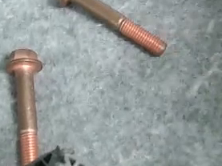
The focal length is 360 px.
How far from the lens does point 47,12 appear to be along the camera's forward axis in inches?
8.89

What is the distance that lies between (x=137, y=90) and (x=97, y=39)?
0.135ft

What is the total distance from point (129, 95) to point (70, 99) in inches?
1.28

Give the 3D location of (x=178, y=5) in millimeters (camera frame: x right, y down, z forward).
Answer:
(40, -47, 226)

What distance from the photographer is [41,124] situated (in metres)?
0.194

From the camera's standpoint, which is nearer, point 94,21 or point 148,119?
point 148,119

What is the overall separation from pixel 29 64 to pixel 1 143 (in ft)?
0.150

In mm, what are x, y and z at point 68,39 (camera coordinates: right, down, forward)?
(-26, -26, 217)

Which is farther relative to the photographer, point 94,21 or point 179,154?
point 94,21

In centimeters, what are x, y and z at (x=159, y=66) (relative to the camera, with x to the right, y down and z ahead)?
(2.8, -0.9, 20.9)

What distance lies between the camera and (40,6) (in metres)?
0.228

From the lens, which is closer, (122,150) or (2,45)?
(122,150)

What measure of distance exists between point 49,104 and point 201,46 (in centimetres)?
9.3

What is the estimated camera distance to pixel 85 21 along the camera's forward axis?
8.75 inches

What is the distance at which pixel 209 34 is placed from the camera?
0.217 meters

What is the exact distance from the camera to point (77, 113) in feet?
0.644

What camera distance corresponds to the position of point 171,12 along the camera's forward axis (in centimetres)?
22.4

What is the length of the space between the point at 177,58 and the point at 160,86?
0.067 feet

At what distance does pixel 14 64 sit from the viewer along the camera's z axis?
0.648ft

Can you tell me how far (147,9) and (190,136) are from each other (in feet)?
0.270

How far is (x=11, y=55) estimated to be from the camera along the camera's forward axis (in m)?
0.200
